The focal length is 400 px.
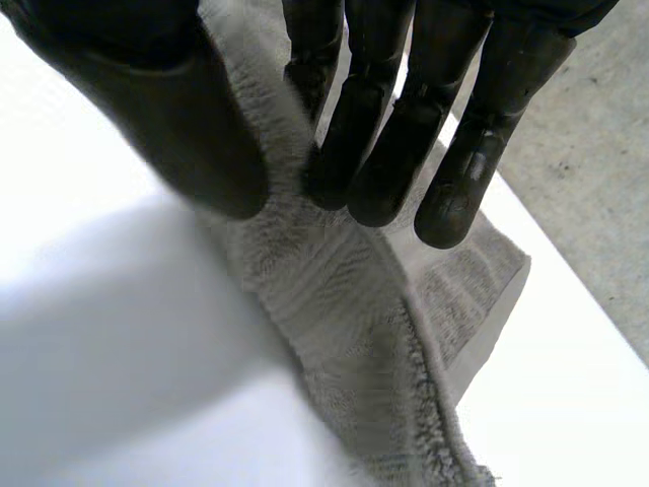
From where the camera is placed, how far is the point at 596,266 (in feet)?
1.84

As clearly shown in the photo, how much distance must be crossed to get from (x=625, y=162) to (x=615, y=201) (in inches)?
2.04

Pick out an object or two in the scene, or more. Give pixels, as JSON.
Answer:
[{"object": "towel", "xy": [345, 335]}]

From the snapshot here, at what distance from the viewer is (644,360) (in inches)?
21.43

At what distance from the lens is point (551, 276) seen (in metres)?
0.50

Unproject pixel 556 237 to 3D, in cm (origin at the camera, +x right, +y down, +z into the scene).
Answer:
(34.9, -0.3, 58.9)

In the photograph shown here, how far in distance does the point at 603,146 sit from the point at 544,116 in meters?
0.09

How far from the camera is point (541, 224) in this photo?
597 mm

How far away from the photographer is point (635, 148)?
1.696ft

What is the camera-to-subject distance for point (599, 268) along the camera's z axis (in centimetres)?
56.0

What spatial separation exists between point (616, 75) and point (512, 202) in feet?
0.66

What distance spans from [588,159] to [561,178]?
0.04 meters

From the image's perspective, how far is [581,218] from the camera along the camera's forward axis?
56.5cm

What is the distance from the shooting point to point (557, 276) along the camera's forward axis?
1.696 feet

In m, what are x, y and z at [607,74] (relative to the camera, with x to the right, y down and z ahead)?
(0.379, -0.219, 0.523)
